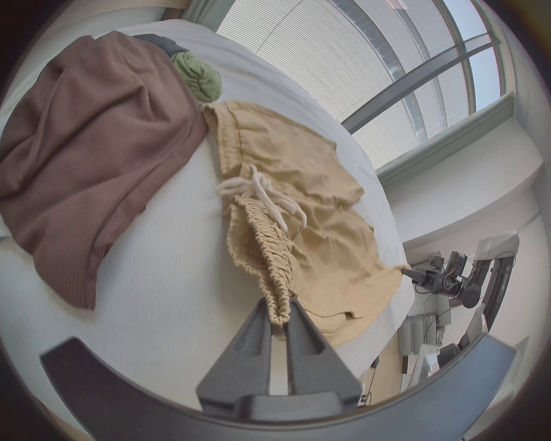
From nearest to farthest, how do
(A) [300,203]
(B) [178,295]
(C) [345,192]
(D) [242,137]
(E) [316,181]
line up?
(B) [178,295], (D) [242,137], (A) [300,203], (E) [316,181], (C) [345,192]

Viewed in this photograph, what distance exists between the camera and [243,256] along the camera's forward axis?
0.349ft

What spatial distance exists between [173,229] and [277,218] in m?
0.096

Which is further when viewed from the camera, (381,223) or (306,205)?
(381,223)

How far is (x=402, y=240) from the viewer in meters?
1.530

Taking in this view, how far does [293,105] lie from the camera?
17.41 inches

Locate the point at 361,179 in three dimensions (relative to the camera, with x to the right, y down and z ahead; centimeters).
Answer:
(39.5, -19.5, 61.5)

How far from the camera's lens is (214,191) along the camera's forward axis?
16.2cm

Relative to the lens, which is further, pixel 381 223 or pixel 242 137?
pixel 381 223

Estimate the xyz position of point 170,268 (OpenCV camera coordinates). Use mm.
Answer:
(-89, 40, 107)

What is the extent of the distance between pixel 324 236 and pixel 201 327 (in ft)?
0.676

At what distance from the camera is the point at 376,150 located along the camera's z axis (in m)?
1.358

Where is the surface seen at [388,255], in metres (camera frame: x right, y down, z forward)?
(0.439, 0.133, 0.486)

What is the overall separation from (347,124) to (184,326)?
167.1 cm

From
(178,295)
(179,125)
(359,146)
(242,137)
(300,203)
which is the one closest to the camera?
(178,295)

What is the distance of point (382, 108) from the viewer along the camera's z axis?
94.5 centimetres

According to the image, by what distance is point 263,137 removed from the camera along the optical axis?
0.653 ft

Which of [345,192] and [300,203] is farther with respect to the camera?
[345,192]

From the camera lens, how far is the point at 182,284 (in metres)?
0.108

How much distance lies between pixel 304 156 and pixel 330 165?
0.415 feet

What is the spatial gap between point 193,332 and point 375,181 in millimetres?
1232

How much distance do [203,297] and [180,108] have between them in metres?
0.209

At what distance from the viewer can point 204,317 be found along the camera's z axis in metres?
0.108
